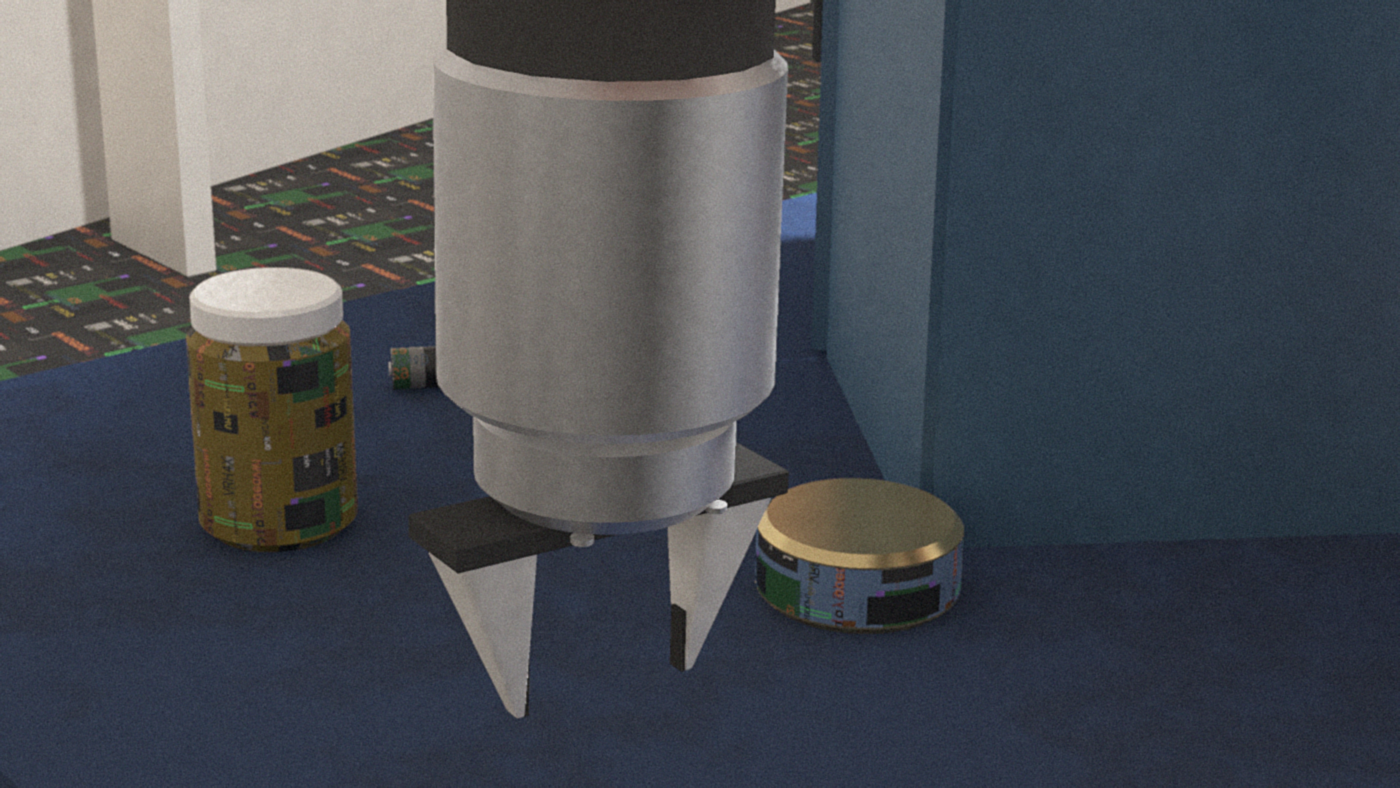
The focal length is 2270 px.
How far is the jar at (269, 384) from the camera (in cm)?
97.9
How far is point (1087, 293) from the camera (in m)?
0.950
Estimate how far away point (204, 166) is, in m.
3.898
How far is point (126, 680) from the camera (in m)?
0.863
